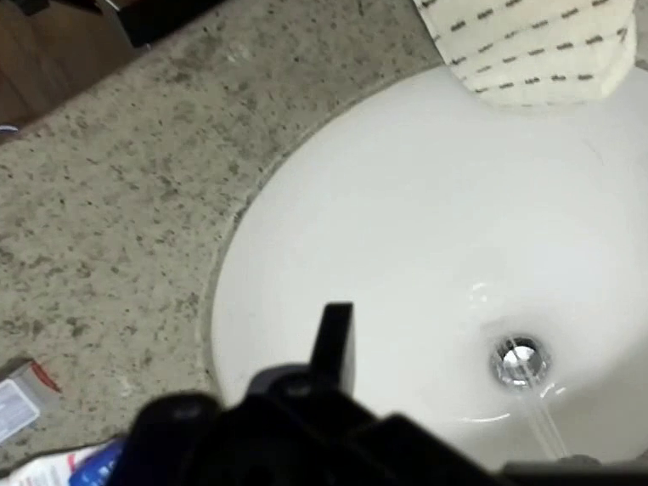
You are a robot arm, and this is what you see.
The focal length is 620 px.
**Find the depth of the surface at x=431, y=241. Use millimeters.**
455 mm

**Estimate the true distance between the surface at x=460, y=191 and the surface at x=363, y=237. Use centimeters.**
7.8 cm

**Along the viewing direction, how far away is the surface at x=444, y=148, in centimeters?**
43.4 cm

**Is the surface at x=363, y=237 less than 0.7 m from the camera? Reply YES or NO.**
YES

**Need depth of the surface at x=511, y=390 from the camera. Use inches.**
19.3 in

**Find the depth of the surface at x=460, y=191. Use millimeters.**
444 mm

